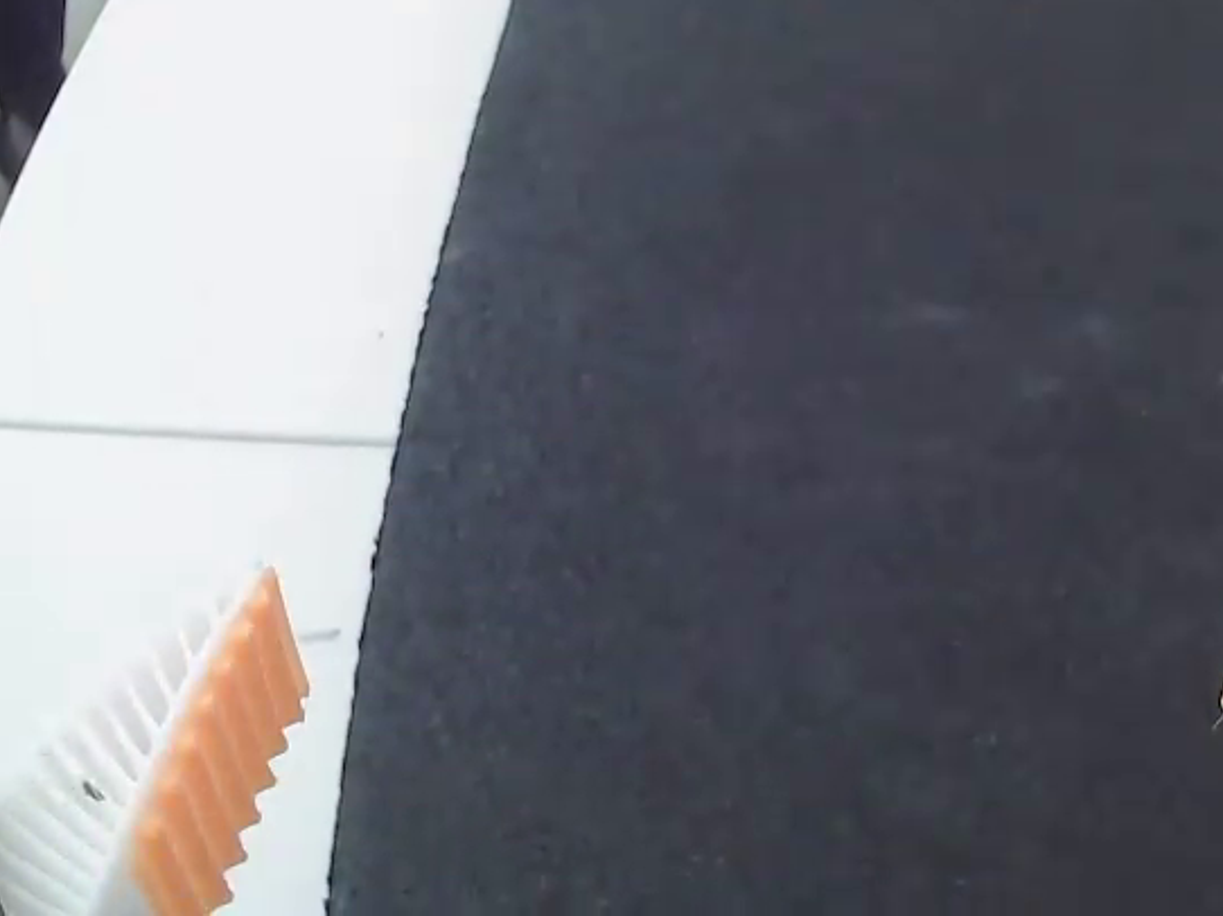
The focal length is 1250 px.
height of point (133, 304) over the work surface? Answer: around 0.0 cm
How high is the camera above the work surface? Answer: around 37.4 cm
